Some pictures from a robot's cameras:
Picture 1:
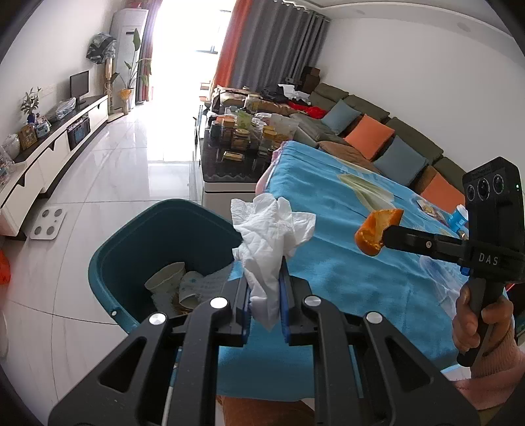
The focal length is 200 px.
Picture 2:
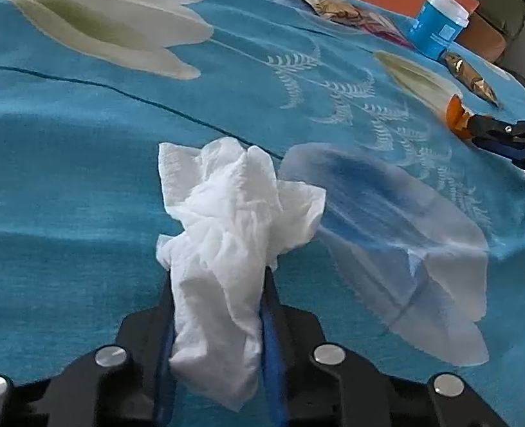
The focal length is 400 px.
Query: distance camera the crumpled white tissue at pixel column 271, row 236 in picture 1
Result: Estimated at 0.114 m.
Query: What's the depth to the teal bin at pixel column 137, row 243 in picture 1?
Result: Close to 0.246 m.
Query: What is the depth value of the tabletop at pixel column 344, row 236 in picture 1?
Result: I'd estimate 0.246 m.
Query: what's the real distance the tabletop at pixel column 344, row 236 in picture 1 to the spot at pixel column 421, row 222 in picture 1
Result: Just about 0.276 m.
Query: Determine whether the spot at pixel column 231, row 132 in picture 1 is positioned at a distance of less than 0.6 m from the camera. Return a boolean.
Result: False
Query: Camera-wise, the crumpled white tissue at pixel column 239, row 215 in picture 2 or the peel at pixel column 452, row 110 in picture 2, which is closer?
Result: The crumpled white tissue is nearer the lens.
